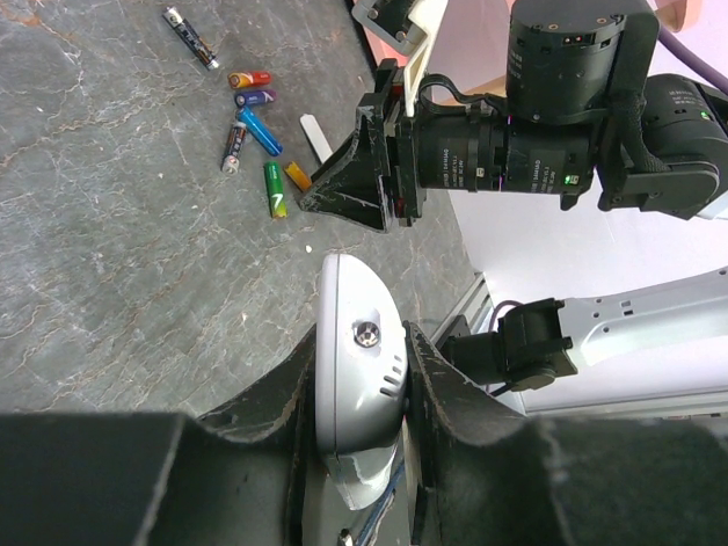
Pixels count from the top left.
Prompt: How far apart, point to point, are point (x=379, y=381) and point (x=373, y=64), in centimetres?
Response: 59.8 centimetres

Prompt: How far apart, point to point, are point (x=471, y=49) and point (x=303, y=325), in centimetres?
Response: 59.6 centimetres

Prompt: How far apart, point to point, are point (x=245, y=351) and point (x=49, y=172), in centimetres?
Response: 14.0 centimetres

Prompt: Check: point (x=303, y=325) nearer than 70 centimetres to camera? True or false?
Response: true

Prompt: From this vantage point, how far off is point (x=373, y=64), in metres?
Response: 0.610 metres

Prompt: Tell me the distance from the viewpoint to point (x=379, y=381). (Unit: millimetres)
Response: 95 millimetres

